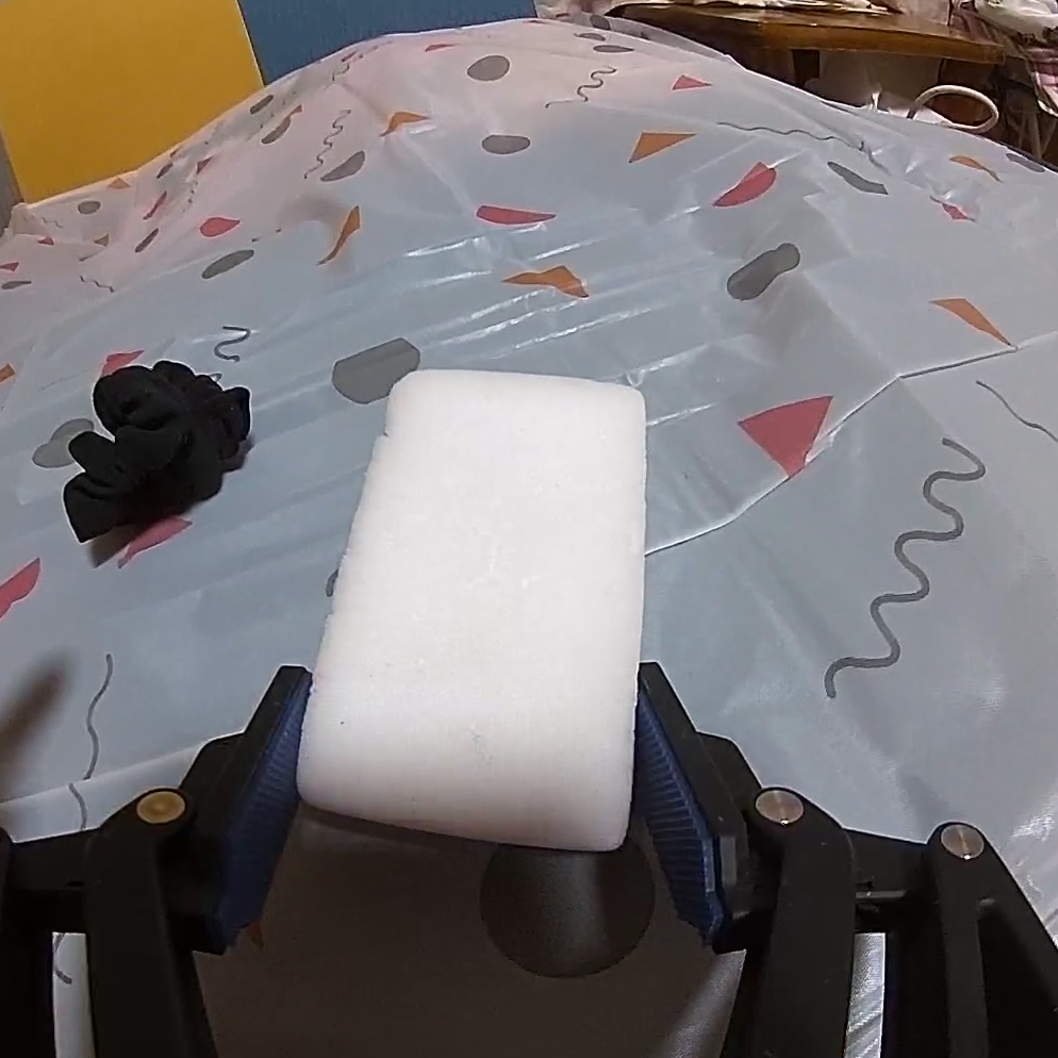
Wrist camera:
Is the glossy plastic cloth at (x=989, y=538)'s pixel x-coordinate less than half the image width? no
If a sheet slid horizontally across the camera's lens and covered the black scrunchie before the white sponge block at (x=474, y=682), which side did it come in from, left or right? left
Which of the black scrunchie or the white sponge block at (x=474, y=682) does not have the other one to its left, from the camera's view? the black scrunchie
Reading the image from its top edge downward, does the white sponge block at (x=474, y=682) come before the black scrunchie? no
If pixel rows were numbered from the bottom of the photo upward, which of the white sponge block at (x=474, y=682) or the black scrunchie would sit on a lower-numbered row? the white sponge block
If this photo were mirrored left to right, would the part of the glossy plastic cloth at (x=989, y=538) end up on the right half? no
